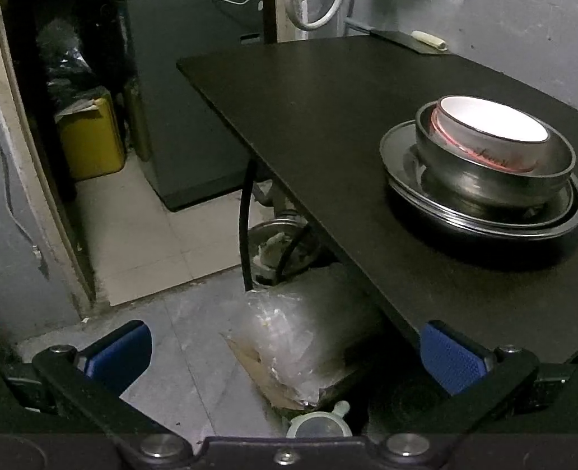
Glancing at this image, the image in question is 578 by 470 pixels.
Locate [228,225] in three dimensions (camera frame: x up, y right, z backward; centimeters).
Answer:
(3.2, -21.4, -146.5)

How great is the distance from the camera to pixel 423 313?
21.8 cm

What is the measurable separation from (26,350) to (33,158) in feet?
1.933

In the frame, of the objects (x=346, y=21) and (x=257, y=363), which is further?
(x=346, y=21)

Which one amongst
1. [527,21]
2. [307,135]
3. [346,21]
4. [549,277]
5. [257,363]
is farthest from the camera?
[346,21]

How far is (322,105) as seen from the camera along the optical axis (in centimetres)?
46.2

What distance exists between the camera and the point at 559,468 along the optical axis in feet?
0.150

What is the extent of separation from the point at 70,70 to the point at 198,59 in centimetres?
117.7

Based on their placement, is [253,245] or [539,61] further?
[253,245]

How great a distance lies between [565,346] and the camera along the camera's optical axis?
18.8 cm

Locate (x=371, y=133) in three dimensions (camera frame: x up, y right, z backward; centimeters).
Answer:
(10.1, 8.2, -40.2)

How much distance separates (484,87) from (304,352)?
493 mm

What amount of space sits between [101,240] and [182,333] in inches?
21.64

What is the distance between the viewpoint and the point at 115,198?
5.311 feet

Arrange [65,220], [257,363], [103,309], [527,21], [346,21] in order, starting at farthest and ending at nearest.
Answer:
[103,309] > [65,220] > [346,21] > [257,363] > [527,21]

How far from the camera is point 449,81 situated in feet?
1.781

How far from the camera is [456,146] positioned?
0.252 m

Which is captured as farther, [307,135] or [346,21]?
[346,21]

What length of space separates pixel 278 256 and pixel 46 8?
1.577 meters

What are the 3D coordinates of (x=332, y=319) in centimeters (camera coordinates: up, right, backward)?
(-14.3, 7.4, -69.5)

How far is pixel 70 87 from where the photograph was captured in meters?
1.475

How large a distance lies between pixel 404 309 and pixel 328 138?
217 mm

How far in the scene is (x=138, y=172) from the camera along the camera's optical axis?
1.761 metres
